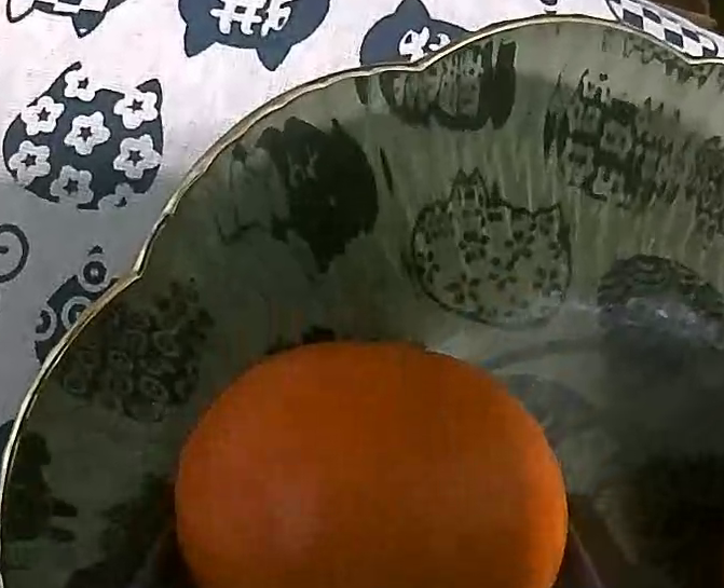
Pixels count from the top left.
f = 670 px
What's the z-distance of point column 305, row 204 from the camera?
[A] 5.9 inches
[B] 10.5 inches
A
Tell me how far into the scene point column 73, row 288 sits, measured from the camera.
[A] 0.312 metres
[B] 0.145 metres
B
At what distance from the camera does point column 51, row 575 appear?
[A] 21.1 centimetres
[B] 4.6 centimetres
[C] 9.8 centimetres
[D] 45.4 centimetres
C
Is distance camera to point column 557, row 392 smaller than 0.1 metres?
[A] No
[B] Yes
A
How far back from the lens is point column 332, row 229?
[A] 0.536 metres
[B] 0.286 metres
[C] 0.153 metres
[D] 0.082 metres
C
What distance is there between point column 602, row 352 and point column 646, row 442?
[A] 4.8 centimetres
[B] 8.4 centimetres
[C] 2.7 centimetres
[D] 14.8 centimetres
C
